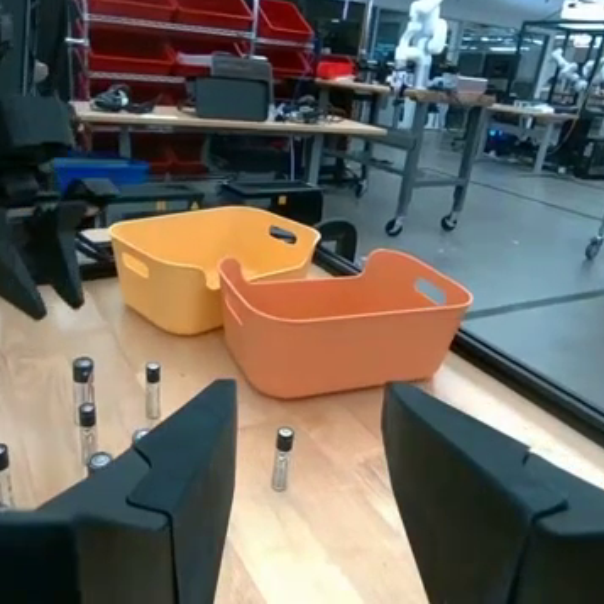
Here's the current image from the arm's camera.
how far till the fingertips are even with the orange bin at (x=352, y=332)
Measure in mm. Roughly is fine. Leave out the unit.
296
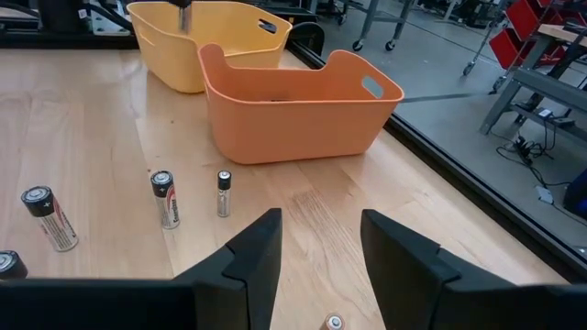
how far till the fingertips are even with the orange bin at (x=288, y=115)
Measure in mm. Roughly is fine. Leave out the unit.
165
